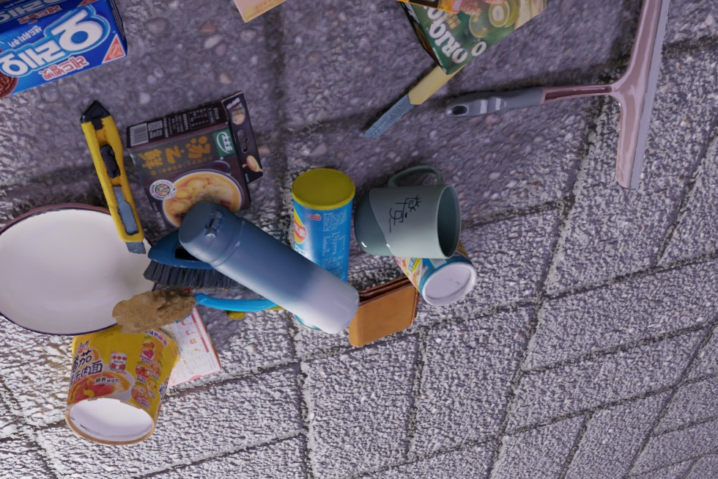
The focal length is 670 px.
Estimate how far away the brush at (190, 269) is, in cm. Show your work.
Edges: (168, 233), (230, 288)
Physical span parallel to the image plane ≈ 9.5 cm
Apparent span = √((230 - 168)² + (288 - 233)²) = 83 px
Depth = focal length × physical span / apparent span = 670 × 9.5 / 83 = 76.7 cm
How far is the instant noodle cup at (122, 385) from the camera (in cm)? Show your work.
Edges: (116, 326), (116, 445)
Physical span parallel to the image plane ≈ 14.8 cm
Apparent span = 445 - 326 = 119 px
Depth = focal length × physical span / apparent span = 670 × 14.8 / 119 = 83.3 cm
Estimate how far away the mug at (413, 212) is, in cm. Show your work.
Edges: (355, 212), (460, 212)
Physical span parallel to the image plane ≈ 12.4 cm
Apparent span = 460 - 355 = 105 px
Depth = focal length × physical span / apparent span = 670 × 12.4 / 105 = 79.1 cm
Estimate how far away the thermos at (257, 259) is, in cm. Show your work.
Edges: (184, 216), (354, 316)
Physical span parallel to the image plane ≈ 21.7 cm
Apparent span = √((354 - 184)² + (316 - 216)²) = 197 px
Depth = focal length × physical span / apparent span = 670 × 21.7 / 197 = 73.8 cm
